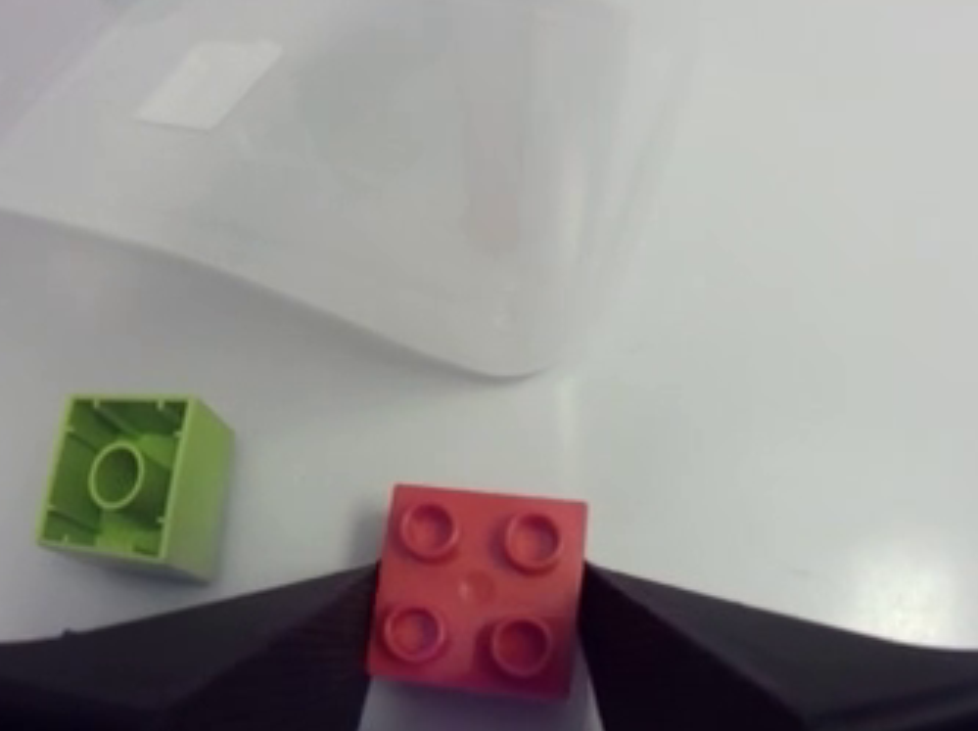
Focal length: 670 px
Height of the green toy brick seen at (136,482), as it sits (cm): 2.3
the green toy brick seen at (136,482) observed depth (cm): 11.7
